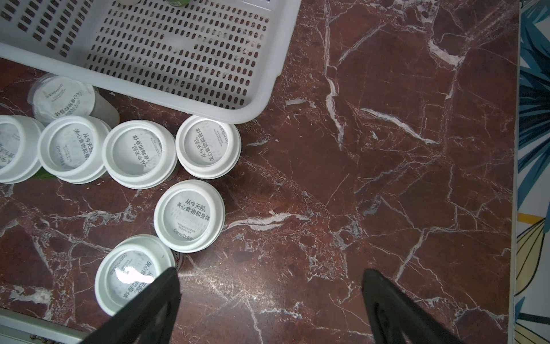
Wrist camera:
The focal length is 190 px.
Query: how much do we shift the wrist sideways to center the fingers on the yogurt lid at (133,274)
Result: 14.3 centimetres to the left.
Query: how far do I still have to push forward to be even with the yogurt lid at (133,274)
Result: 6.9 centimetres.
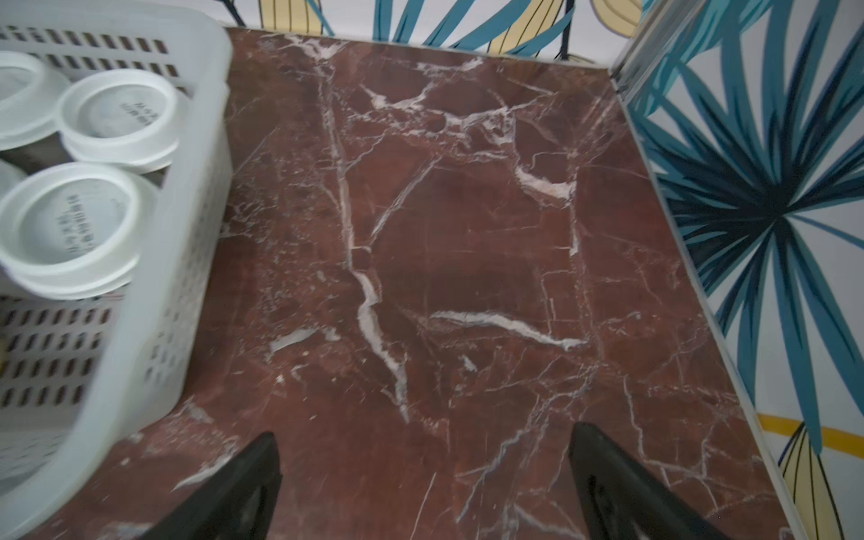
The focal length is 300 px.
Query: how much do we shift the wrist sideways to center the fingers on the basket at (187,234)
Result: 11.3 centimetres to the left.
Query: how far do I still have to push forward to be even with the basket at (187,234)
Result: 7.1 centimetres.
